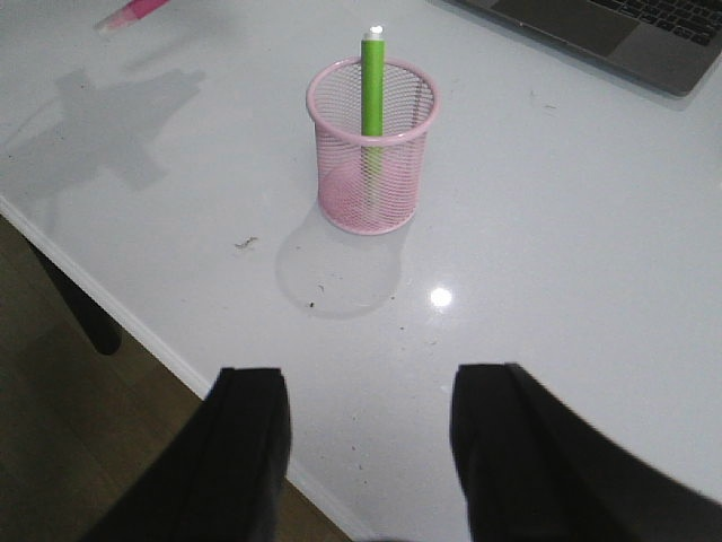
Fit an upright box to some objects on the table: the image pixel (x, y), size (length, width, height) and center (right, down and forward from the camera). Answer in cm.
- pink mesh pen holder: [368, 185], [8.5, 8.5, 10.1], [0.7, -8.8, 41.1] cm

